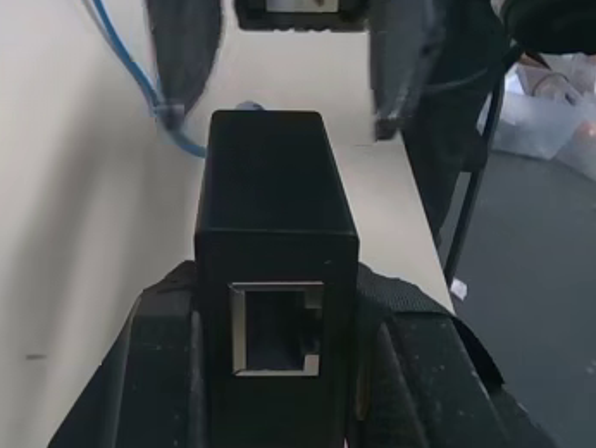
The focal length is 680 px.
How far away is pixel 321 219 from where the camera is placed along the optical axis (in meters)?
0.083

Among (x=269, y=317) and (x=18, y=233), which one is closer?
(x=269, y=317)

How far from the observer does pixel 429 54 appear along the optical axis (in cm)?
13.3

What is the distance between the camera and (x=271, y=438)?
0.284 ft

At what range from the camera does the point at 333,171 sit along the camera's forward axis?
0.319 feet

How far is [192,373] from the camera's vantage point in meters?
0.068

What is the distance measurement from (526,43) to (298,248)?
0.911ft

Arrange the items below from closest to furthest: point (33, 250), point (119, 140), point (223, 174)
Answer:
point (223, 174), point (33, 250), point (119, 140)

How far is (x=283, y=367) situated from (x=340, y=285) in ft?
0.041

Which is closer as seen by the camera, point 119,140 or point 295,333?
point 295,333

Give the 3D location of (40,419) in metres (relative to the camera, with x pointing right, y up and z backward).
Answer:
(-0.073, -0.056, -0.184)

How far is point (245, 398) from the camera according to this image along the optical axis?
0.275 feet

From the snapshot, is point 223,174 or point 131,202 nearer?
point 223,174

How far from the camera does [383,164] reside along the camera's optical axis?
364 millimetres

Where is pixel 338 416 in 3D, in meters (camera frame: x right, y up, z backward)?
(0.005, -0.024, -0.086)

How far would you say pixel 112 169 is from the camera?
29.8 centimetres

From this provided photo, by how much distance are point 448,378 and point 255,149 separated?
48 mm

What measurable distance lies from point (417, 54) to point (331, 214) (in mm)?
57

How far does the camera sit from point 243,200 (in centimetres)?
8.7

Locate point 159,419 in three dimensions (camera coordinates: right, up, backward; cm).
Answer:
(-1.3, -1.9, -6.3)

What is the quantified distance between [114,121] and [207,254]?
0.889 feet

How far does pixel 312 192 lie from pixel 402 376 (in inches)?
1.17

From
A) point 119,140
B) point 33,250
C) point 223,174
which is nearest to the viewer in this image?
point 223,174
